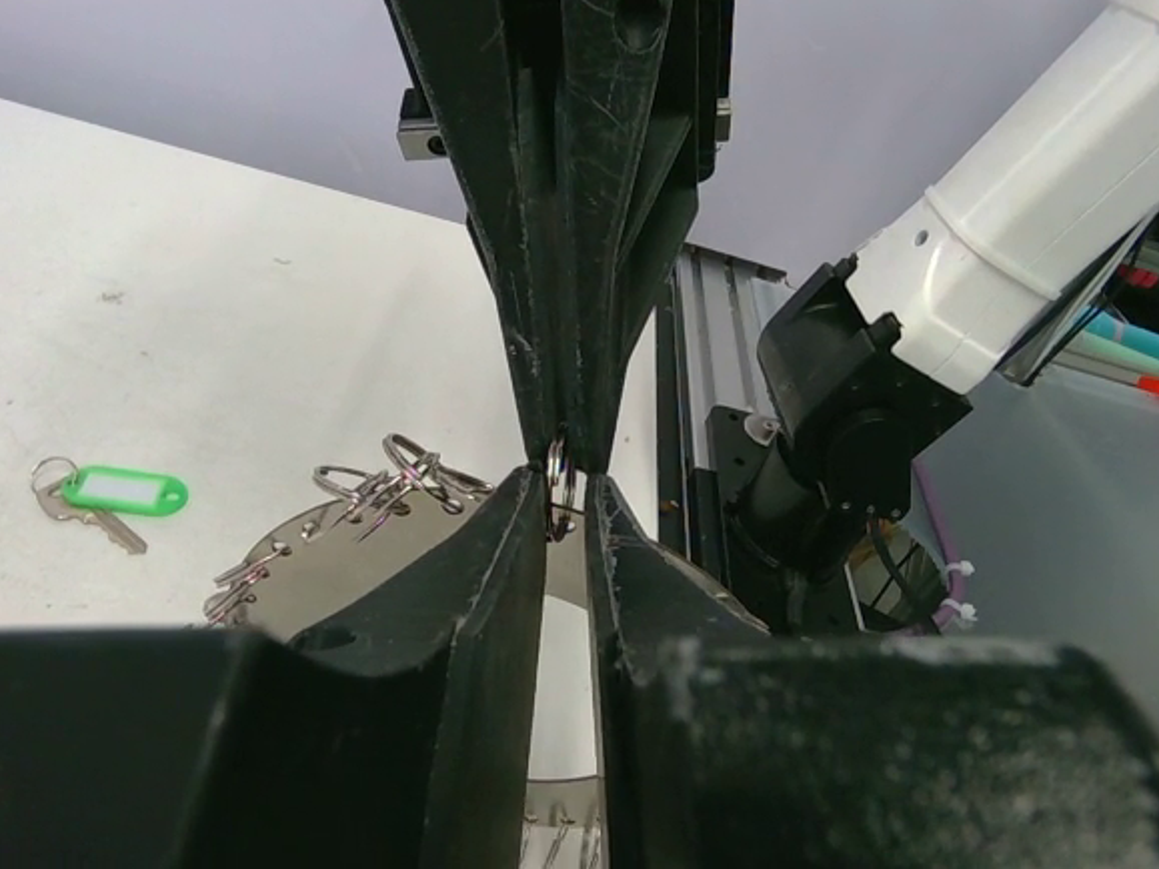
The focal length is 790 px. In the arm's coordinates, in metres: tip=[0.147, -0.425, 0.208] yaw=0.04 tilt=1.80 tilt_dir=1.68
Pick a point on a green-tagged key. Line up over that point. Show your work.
Green-tagged key: at (101, 487)
Where the gripper would land: (561, 487)
Gap right in the image ≈ -0.163 m
Gap up in the image ≈ 0.132 m
Image right, in the arm's axes = (cos(yaw), sin(yaw)) = (cos(0.04), sin(0.04)) = (0.999, 0.040)
Image up, in the arm's axes = (-sin(yaw), cos(yaw)) = (-0.040, 0.999)
Move = gap right * image right + gap up * image up = -0.163 * (0.999, 0.040) + 0.132 * (-0.040, 0.999) = (-0.168, 0.125) m
New position = tip + move = (0.147, -0.425) + (-0.168, 0.125) = (-0.021, -0.300) m
Length of the move = sqrt((-0.168)^2 + 0.125^2) = 0.209 m
Already lined up (within 0.02 m)? 0.209 >= 0.02, so no
